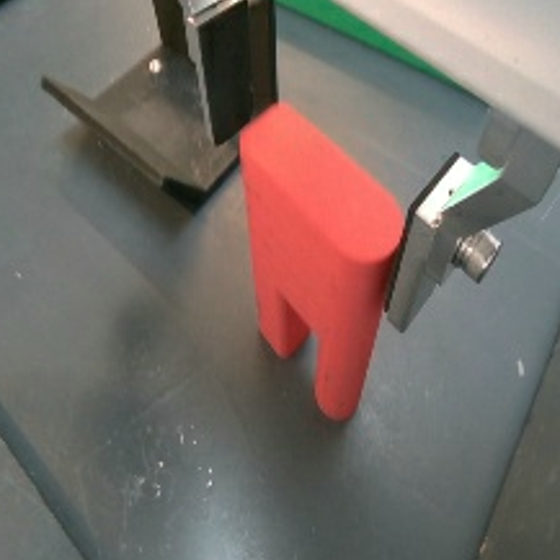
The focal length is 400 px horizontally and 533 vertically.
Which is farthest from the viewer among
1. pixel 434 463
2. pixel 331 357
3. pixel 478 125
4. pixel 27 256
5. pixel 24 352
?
pixel 478 125

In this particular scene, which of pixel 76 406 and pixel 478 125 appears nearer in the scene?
pixel 76 406

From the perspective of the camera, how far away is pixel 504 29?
6.4cm

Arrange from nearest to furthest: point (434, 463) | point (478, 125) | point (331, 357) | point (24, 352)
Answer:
point (331, 357)
point (434, 463)
point (24, 352)
point (478, 125)

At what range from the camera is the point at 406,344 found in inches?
8.58

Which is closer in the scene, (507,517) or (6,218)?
(507,517)

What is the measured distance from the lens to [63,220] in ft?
0.87

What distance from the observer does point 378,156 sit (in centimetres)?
28.1

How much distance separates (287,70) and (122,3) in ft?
0.58

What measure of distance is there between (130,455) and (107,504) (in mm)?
19

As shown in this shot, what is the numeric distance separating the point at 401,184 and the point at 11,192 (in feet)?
0.87

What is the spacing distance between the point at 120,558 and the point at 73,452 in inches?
1.85

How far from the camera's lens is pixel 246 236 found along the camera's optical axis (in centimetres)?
25.4

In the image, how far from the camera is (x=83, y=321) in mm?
231

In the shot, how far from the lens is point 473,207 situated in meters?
0.10

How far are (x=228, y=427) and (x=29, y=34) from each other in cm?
33.5

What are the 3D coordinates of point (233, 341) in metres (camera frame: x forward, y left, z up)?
(0.222, 0.025, -0.025)

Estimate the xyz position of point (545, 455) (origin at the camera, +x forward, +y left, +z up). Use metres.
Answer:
(0.172, -0.116, -0.058)

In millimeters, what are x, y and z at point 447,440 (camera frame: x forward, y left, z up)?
(195, -82, -59)

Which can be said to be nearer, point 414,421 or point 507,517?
point 507,517

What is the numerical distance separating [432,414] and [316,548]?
2.98 inches

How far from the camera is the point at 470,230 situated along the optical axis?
0.10m

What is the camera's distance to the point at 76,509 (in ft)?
0.61
